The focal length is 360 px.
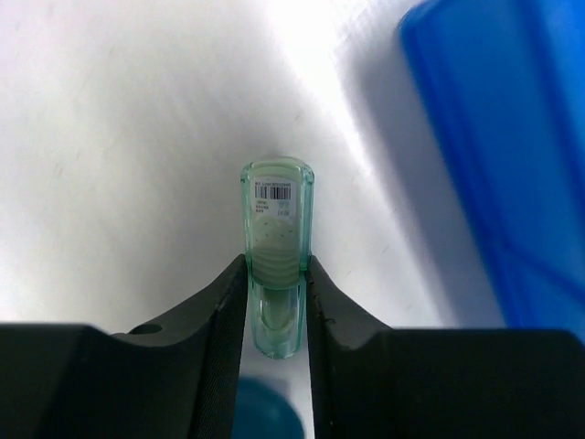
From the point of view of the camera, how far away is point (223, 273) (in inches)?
4.84

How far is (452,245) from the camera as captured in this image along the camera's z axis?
0.143 meters

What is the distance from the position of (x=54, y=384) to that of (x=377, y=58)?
4.94 inches

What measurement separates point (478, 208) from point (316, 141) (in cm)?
6.2

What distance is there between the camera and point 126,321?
0.158 metres

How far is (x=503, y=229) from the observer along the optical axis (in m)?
0.117

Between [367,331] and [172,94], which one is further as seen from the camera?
[172,94]

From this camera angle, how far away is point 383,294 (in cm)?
15.1

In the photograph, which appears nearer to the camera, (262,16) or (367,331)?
(367,331)

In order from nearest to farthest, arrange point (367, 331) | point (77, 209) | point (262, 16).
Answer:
point (367, 331)
point (262, 16)
point (77, 209)

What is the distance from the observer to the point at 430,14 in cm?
10.0

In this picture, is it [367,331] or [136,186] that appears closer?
[367,331]

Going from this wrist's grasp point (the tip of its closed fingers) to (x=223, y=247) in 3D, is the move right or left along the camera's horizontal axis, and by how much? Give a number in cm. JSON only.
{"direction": "left", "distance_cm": 2.2}

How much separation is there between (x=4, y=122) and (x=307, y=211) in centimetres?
11.9

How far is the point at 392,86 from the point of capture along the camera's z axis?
4.91 inches

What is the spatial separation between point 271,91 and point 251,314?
0.292 ft

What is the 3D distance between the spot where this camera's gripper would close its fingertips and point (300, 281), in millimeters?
14

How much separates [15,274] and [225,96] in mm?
120

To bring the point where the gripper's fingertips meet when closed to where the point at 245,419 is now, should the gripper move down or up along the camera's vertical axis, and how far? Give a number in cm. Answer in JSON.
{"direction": "down", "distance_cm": 6.8}

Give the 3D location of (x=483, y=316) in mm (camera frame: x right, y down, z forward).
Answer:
(82, 39, 152)

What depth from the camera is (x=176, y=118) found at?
5.14 inches

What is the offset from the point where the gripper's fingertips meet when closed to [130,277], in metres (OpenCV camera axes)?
(-0.063, 0.006, 0.002)

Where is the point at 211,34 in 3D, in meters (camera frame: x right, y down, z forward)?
(-0.028, -0.065, 0.121)

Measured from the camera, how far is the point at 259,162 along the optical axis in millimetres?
127

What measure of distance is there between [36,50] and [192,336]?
12.2 centimetres

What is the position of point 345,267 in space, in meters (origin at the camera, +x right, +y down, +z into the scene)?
(0.022, 0.017, 0.147)

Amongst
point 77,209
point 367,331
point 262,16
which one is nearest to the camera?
point 367,331
